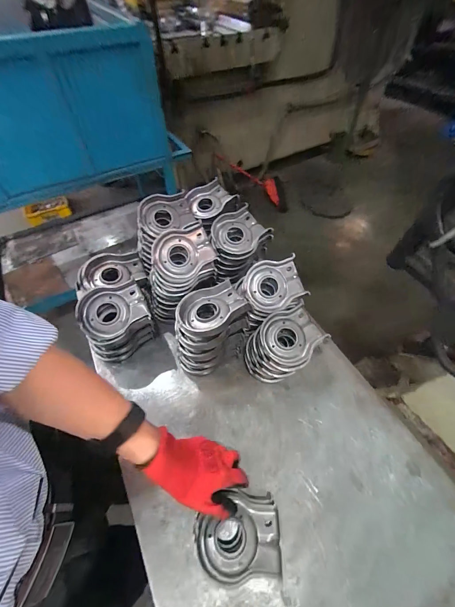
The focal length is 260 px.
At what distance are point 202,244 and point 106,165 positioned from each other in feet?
2.734

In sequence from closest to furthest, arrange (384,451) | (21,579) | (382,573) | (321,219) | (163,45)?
1. (21,579)
2. (382,573)
3. (384,451)
4. (163,45)
5. (321,219)

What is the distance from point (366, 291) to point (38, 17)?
2.341m

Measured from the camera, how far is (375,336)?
4.699ft

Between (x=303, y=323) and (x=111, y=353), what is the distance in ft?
1.345

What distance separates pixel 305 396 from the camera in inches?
21.66

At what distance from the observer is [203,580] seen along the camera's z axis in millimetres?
383

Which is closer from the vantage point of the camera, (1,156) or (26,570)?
(26,570)

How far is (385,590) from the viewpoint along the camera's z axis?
1.229 feet

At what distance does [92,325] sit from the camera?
1.638 feet

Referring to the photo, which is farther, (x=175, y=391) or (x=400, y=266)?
(x=175, y=391)

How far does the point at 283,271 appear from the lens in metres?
0.555

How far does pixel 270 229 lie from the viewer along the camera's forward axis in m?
0.592

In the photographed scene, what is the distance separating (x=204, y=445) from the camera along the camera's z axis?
0.385 metres

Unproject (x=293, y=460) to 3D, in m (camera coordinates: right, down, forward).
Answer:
(0.120, 0.287, 0.474)

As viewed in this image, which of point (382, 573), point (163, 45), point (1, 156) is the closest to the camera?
point (382, 573)

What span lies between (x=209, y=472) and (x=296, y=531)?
20.7 centimetres

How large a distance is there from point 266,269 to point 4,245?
188.7 cm

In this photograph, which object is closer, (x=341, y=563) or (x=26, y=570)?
(x=26, y=570)

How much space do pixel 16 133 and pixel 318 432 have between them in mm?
1371

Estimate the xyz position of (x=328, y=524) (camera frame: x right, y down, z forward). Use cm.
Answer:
(16.4, 36.0, 42.4)

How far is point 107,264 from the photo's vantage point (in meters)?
0.581

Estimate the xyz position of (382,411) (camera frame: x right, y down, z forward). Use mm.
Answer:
(315, 220, 528)
